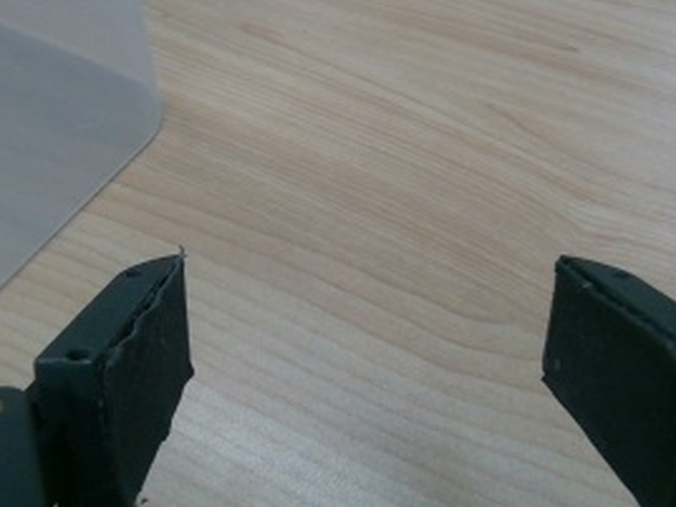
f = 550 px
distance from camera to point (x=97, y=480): 67 mm
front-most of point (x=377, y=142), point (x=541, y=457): point (x=541, y=457)
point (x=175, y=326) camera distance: 91 mm
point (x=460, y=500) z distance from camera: 138 mm
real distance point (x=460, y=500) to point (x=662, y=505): 73 mm
